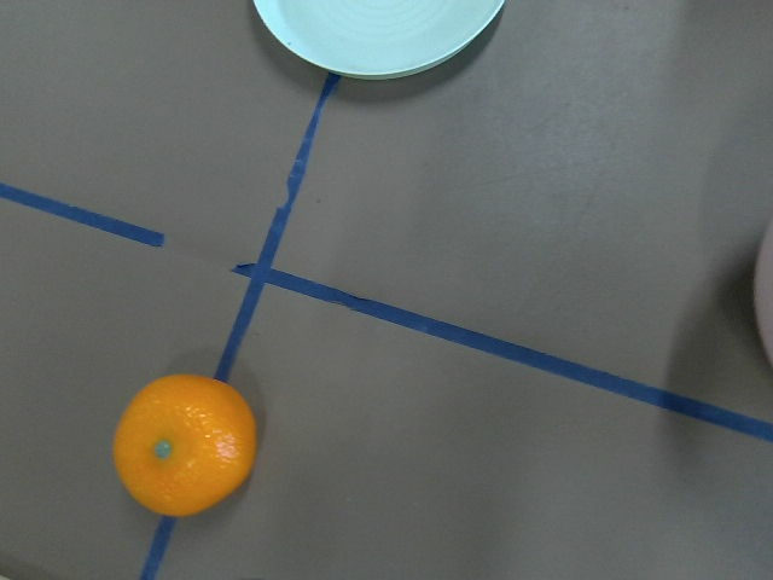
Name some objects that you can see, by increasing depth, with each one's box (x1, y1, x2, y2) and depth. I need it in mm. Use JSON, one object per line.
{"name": "orange tangerine", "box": [114, 375, 257, 516], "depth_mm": 291}
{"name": "light green plate", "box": [254, 0, 505, 80], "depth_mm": 378}

